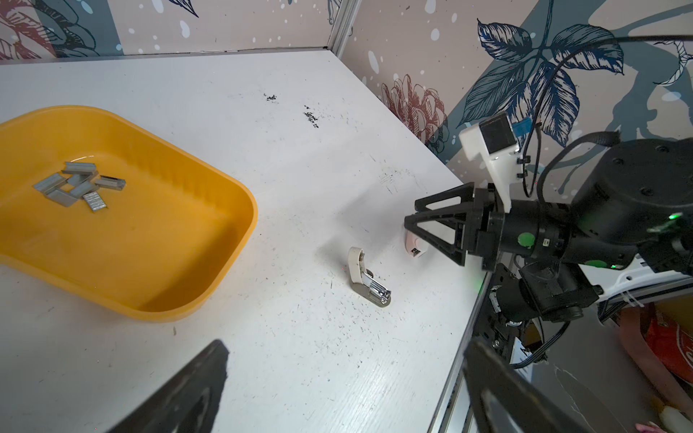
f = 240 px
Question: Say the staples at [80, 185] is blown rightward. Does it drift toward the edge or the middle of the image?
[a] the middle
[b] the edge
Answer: a

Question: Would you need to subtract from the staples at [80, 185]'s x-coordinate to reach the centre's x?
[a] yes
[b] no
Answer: b

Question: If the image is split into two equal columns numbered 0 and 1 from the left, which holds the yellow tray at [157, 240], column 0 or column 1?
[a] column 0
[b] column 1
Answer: a

